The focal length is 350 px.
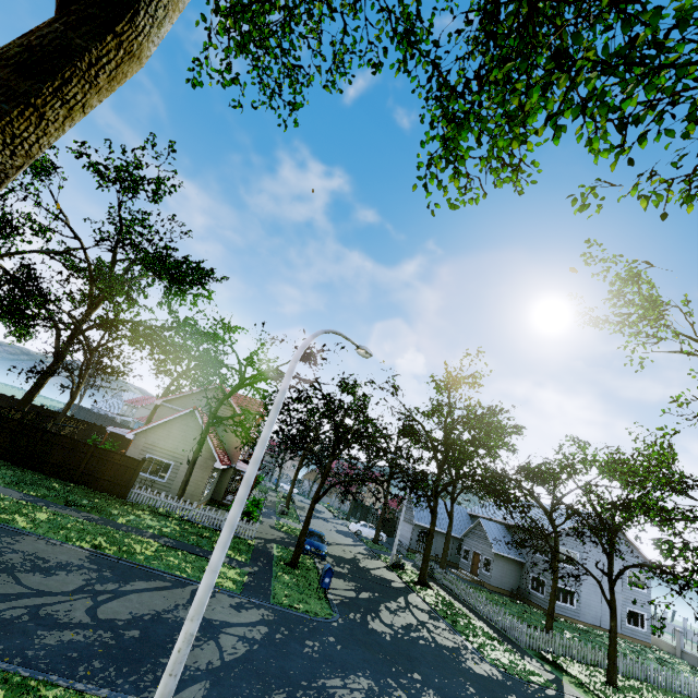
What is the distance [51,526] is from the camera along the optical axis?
13914 mm

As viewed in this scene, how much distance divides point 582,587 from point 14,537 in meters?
39.6

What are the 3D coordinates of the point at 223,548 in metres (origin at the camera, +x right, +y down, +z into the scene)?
(-2.42, 3.82, 6.70)

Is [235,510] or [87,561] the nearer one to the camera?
[235,510]

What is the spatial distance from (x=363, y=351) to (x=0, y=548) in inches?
514

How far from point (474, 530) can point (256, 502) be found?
2623cm

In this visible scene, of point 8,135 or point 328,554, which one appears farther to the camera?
point 328,554

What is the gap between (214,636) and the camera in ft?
33.1

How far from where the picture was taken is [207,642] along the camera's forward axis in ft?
31.7

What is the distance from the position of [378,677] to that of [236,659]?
464 centimetres

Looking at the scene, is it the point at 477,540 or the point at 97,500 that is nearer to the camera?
the point at 97,500

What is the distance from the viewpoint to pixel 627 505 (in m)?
18.1

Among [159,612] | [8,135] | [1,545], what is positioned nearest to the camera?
[8,135]

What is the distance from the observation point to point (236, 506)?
22.8ft

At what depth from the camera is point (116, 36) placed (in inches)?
175

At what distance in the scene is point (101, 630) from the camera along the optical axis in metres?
8.67

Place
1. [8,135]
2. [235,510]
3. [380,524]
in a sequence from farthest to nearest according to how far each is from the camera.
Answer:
[380,524] > [235,510] > [8,135]

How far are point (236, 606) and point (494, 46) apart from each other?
18.6 meters

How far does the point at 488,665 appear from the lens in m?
14.8

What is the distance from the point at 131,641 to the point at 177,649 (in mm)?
3993

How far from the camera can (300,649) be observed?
11.0 metres

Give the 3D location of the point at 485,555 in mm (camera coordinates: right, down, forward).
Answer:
(13604, 20542, 34688)

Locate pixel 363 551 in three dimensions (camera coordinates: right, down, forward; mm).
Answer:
(1362, 18713, 32281)
